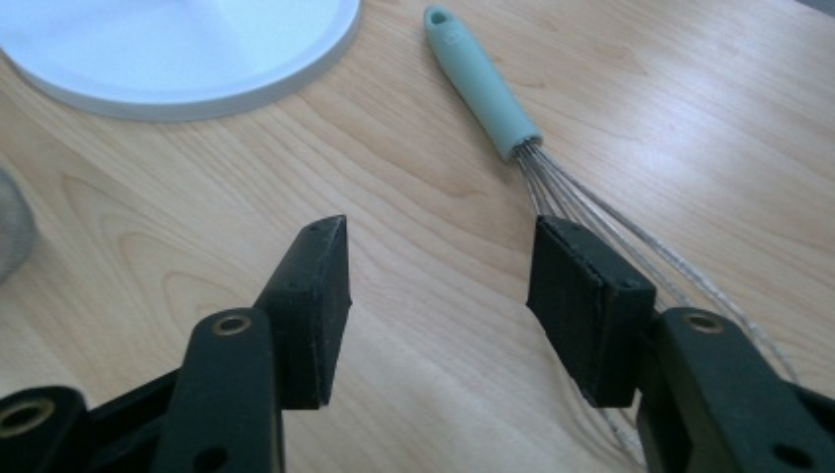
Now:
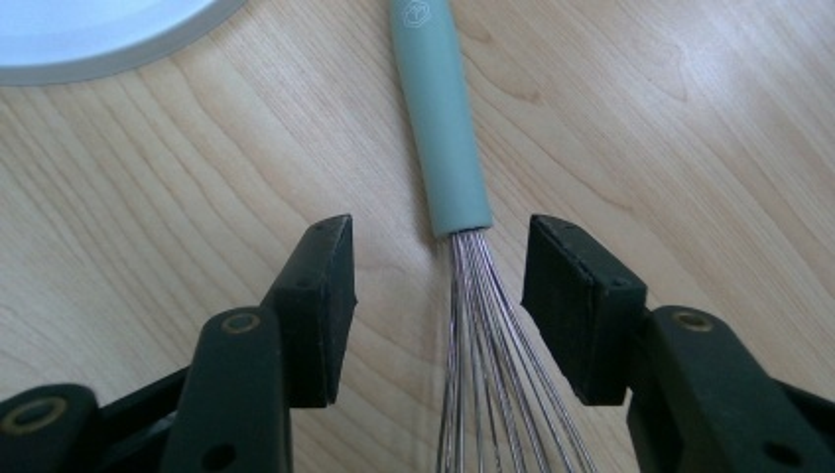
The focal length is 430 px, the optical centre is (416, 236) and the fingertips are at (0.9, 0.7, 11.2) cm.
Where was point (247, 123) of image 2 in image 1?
[352, 121]
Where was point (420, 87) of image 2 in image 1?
[468, 73]
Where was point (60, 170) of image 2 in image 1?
[233, 163]
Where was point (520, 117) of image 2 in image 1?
[536, 96]
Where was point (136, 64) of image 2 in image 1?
[275, 98]
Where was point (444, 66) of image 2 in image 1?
[480, 58]
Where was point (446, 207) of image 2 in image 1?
[503, 131]
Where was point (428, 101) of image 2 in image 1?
[476, 78]
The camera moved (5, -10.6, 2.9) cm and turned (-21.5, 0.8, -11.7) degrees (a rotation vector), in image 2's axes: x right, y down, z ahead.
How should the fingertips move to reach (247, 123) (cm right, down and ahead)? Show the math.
Same point in image 1: (352, 121)
Lens distortion: small
Corrected for the turn = (352, 121) rotated by (21.5, -0.8, 11.7) degrees = (381, -96)
Parallax in y = -96 - 123 = -219 px
Pixels from centre = -96 - 236 = -332 px
Depth = (focal length · move down - pixels from centre · move ahead) / parallax = (430 · (-10.6) - (-332) · 2.9) / (-219) = (-4558 - (-962.8)) / (-219) = -3595.2 / (-219) = 16.4 cm
Right of the camera = (x - centre x) · depth / focal length = (247 - 416) · 16.4 / 430 = -6.4 cm
Down from the camera = (y - centre y) · depth / focal length = (123 - 236) · 16.4 / 430 = -4.3 cm
Offset = (right, down, depth) - fingertips = (-6.4, -4.3, 16.4) - (0.9, 0.7, 11.2) = (-7.3, -5.0, 5.2) cm
Between the fingers? no
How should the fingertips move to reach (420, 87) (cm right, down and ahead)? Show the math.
Same point in image 1: (468, 73)
Lens distortion: small
Corrected for the turn = (468, 73) rotated by (21.5, -0.8, 11.7) degrees = (534, -133)
Parallax in y = -133 - 87 = -220 px
Pixels from centre = -133 - 236 = -369 px
Depth = (focal length · move down - pixels from centre · move ahead) / parallax = (430 · (-10.6) - (-369) · 2.9) / (-220) = (-4558 - (-1070.1)) / (-220) = -3487.9 / (-220) = 15.9 cm
Right of the camera = (x - centre x) · depth / focal length = (420 - 416) · 15.9 / 430 = 0.1 cm
Down from the camera = (y - centre y) · depth / focal length = (87 - 236) · 15.9 / 430 = -5.5 cm
Offset = (right, down, depth) - fingertips = (0.1, -5.5, 15.9) - (0.9, 0.7, 11.2) = (-0.8, -6.2, 4.7) cm
Between the fingers? no
